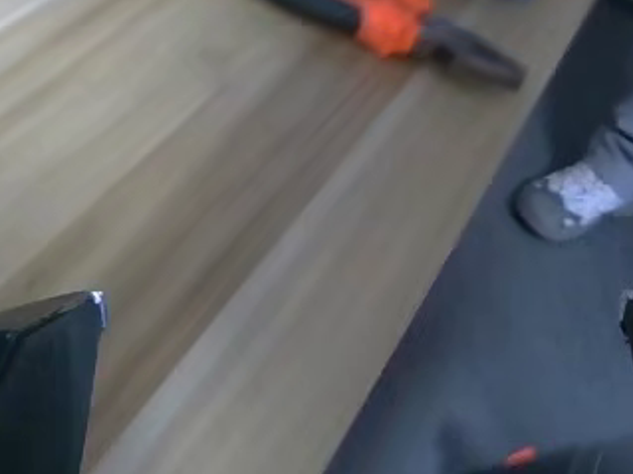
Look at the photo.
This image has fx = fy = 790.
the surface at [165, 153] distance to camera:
28.8 cm
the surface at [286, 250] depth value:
27.9 cm
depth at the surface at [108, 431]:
22.2 cm
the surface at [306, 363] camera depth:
25.5 cm
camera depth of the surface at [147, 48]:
31.8 cm
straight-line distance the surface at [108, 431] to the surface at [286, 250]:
9.0 cm
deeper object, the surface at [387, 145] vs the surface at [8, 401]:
the surface at [387, 145]
